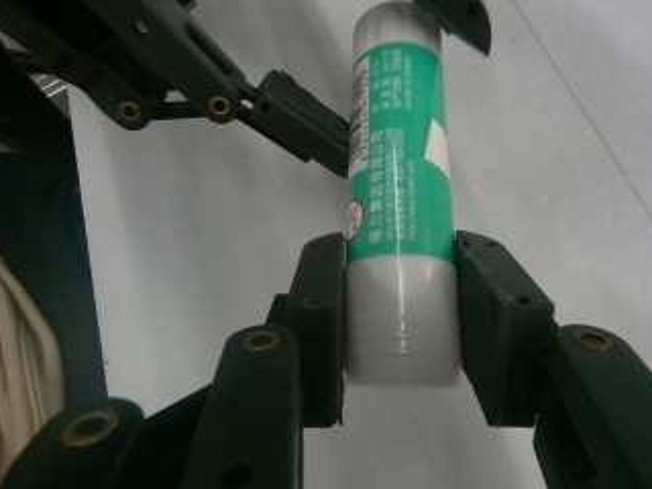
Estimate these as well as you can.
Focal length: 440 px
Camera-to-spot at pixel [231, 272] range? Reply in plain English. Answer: 17.1 cm, roughly.
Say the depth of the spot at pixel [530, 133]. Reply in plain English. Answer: Roughly 14.8 cm.
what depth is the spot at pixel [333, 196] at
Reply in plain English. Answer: 16.6 cm from the camera.
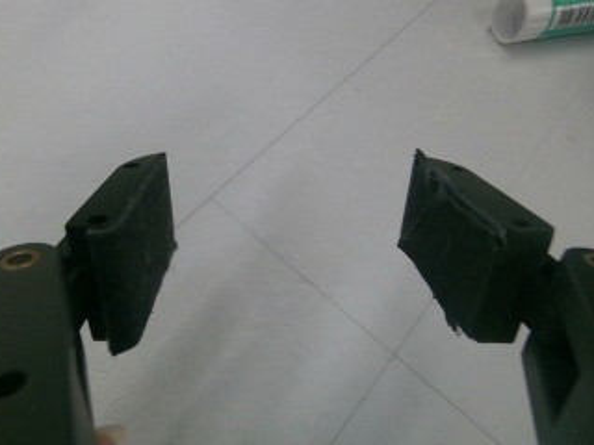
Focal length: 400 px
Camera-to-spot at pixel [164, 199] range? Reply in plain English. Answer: 10.2 cm, roughly.
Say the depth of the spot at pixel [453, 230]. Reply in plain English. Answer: Roughly 9.1 cm.
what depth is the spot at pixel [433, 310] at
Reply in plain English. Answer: 15.7 cm from the camera.
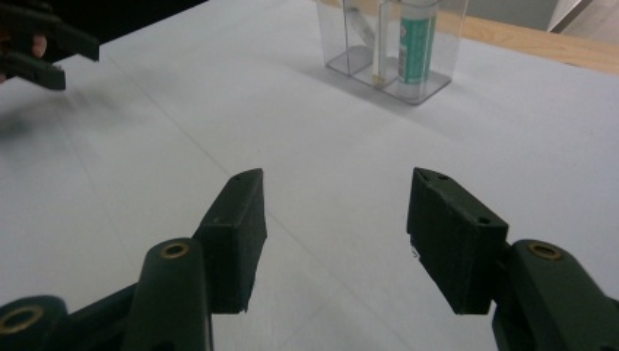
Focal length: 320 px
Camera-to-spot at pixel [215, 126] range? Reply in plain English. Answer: 31.0 cm, roughly.
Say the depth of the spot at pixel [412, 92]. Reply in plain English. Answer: Roughly 28.4 cm.
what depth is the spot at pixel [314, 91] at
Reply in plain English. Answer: 32.7 cm from the camera.
